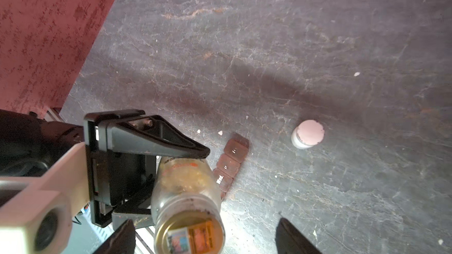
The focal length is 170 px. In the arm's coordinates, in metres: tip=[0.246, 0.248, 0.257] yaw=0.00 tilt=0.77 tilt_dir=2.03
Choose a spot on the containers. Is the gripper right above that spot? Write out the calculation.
Containers: pixel (230, 166)
Spot straight below the gripper: (201, 231)
Offset right in the picture ≈ -0.036 m (as if seen from straight overhead; perspective puts the point's pixel right of the landing spot)
Offset up in the picture ≈ 0.037 m
Picture right, in the arm's axes = (cos(yaw), sin(yaw)) = (cos(0.00), sin(0.00)) = (1.000, 0.000)
Picture up, in the arm's axes = (-sin(yaw), cos(yaw)) = (0.000, 1.000)
Move = offset right × picture right + offset up × picture up = -0.036 × (1.000, 0.000) + 0.037 × (0.000, 1.000) = (-0.036, 0.037) m
Goal = tip + move = (0.246, 0.248) + (-0.036, 0.037) = (0.210, 0.285) m
Length of the move = √((-0.036)² + 0.037²) = 0.052 m
Lined up (within 0.02 m)? 0.052 ≥ 0.02, so no
